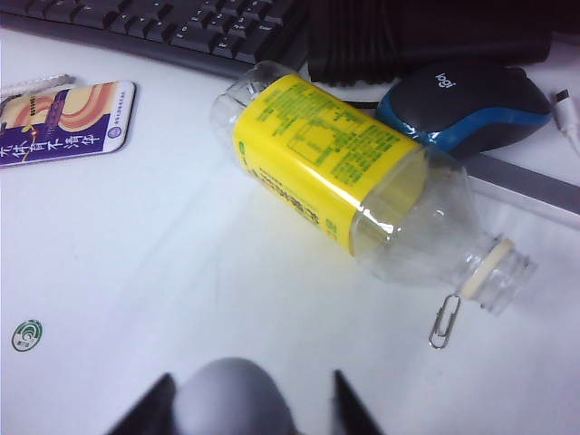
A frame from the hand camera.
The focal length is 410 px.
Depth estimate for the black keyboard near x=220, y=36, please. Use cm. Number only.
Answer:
29.4
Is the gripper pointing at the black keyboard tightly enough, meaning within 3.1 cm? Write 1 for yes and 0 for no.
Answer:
0
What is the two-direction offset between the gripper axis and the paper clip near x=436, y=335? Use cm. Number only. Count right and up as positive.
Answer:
7.5, -7.2
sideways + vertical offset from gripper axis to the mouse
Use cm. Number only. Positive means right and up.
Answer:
9.0, 2.0
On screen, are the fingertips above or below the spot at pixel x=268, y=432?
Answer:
above
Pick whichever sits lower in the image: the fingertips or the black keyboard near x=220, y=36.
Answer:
the fingertips
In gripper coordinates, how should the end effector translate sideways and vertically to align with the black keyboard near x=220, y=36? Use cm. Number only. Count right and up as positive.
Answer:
-4.9, 3.7
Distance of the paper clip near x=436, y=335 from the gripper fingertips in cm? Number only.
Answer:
13.1
